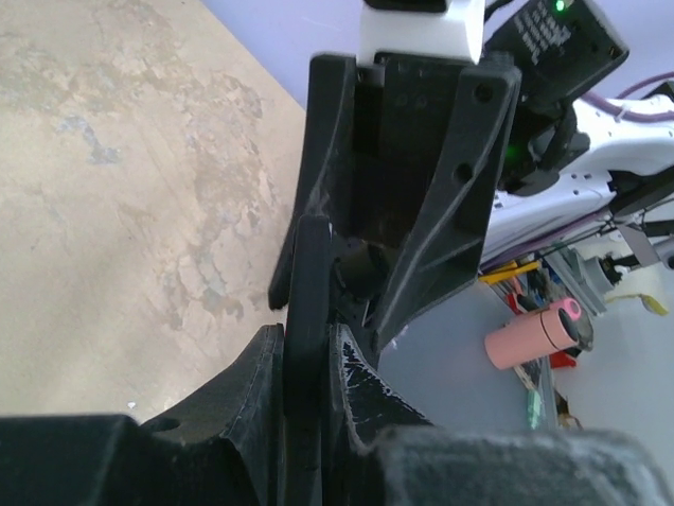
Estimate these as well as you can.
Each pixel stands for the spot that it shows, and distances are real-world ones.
(1) How far is the spot at (661, 366) located from the spot at (199, 73)? Round it. Reply in plain English.
Solution: Straight-line distance, the spot at (661, 366) to the spot at (199, 73): 3.1 m.
(2) How far is the spot at (183, 291) from me, looking through this camera? Round it. Use a full sentence.
Solution: Along the camera's viewing axis, the spot at (183, 291) is 0.4 m out.
(3) Between the spot at (621, 309) and the spot at (602, 167), what's closest to the camera? Use a full sentence.
Solution: For the spot at (621, 309) versus the spot at (602, 167), closer to the camera is the spot at (602, 167).
(4) Which of the spot at (662, 298) and the spot at (199, 73) is the camera farther from? Use a full sentence.
Solution: Of the spot at (662, 298) and the spot at (199, 73), the more distant from the viewpoint is the spot at (662, 298).
(5) The spot at (661, 366) vs the spot at (661, 309), which is nearer the lens? Use a full sentence.
Solution: Between the spot at (661, 309) and the spot at (661, 366), the nearer to the camera turns out to be the spot at (661, 309).
